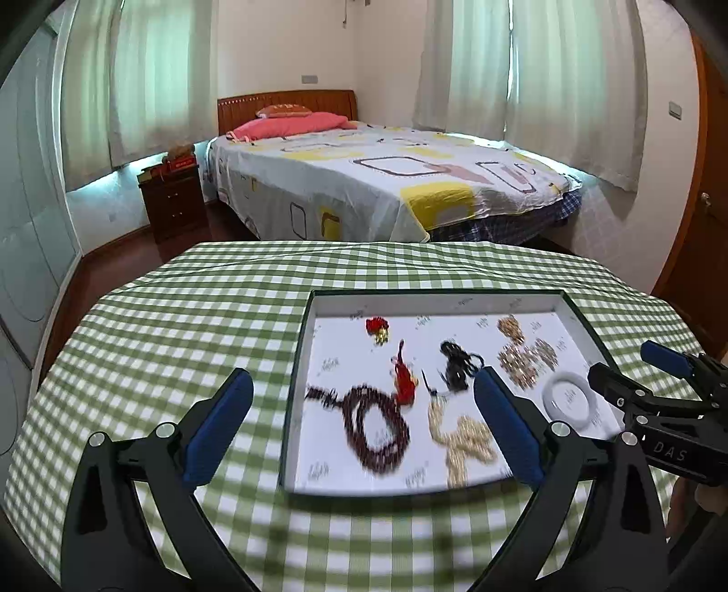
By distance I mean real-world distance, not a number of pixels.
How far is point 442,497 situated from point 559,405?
0.149 m

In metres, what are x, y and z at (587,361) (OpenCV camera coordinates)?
(0.264, 0.080, 0.247)

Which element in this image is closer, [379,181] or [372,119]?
[379,181]

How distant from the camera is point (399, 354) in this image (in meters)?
0.272

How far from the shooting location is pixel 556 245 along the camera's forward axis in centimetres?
145.6

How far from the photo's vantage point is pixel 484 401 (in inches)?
3.89

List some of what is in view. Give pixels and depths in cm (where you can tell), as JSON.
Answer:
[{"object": "shallow white tray", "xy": [437, 301], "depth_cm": 31.1}, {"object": "red tassel charm", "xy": [405, 380], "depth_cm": 23.8}, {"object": "cream bead strand", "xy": [462, 444]}, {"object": "dark nightstand", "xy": [173, 201], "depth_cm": 152.3}, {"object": "bed", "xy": [387, 182], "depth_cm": 53.8}, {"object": "dark red bead necklace", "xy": [376, 426]}]

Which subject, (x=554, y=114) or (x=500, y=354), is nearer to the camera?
(x=500, y=354)

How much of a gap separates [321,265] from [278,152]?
2.625ft

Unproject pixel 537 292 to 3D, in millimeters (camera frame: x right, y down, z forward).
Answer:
(219, -2, 308)

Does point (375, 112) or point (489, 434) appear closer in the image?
point (489, 434)

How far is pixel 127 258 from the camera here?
1440mm

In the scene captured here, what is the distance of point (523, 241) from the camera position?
937mm

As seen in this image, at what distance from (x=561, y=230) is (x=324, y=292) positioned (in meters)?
1.708

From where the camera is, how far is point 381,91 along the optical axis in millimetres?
2060

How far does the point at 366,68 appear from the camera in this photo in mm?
2030

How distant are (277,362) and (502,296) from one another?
0.869 feet

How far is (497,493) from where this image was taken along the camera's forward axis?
15.6 cm
